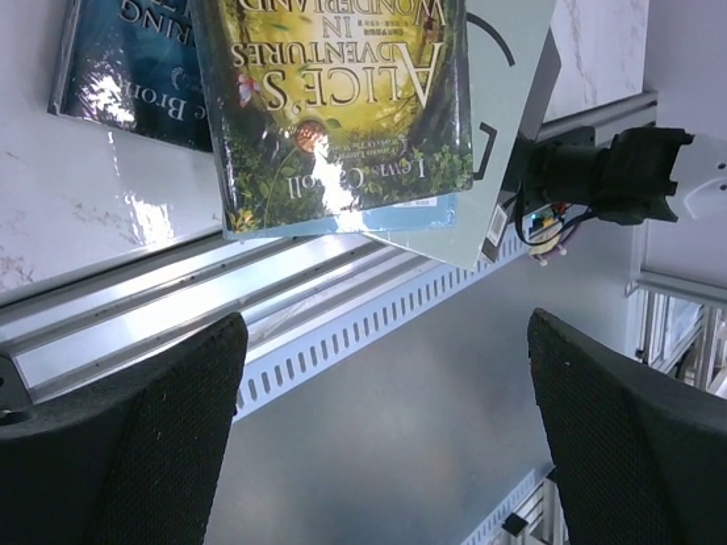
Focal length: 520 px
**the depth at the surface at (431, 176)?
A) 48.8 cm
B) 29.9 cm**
B) 29.9 cm

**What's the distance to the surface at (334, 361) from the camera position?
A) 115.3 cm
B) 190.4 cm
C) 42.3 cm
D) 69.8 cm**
C) 42.3 cm

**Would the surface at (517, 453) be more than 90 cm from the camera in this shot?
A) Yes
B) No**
B) No

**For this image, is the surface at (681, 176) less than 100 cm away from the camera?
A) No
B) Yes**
B) Yes

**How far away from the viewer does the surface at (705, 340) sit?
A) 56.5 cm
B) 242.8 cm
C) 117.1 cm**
C) 117.1 cm

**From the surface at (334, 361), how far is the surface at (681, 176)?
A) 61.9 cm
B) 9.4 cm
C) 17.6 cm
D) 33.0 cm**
D) 33.0 cm

